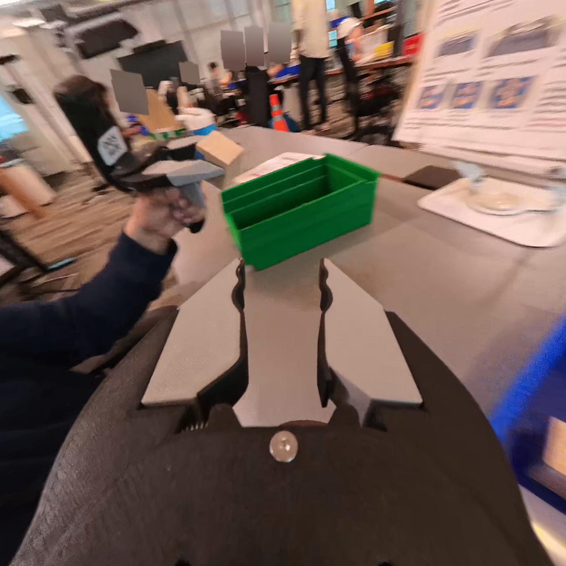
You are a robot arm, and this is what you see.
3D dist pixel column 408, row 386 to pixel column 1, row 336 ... 48.9 cm
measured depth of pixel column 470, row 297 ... 32.4 cm
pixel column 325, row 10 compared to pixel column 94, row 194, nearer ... pixel column 325, row 10
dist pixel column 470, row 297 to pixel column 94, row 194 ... 578.3 cm
